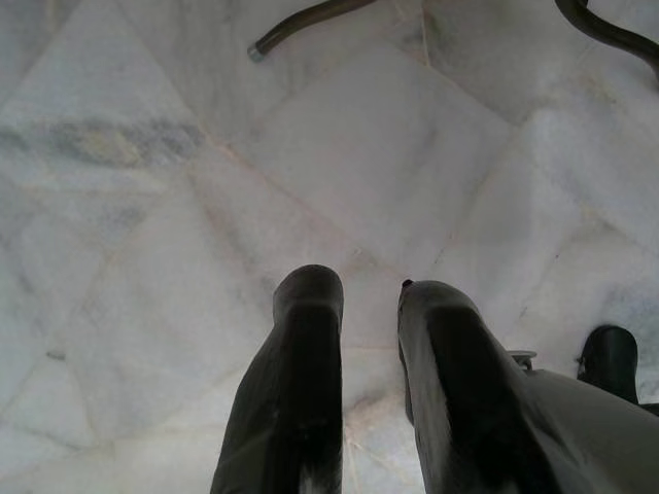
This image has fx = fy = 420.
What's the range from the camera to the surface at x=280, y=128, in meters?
0.660 m
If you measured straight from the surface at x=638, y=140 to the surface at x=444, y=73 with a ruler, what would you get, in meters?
0.309 m
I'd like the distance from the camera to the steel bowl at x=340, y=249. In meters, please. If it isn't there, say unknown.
unknown
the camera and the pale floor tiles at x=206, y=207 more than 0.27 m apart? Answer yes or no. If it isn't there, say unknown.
yes
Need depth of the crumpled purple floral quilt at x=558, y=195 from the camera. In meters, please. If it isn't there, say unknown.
unknown
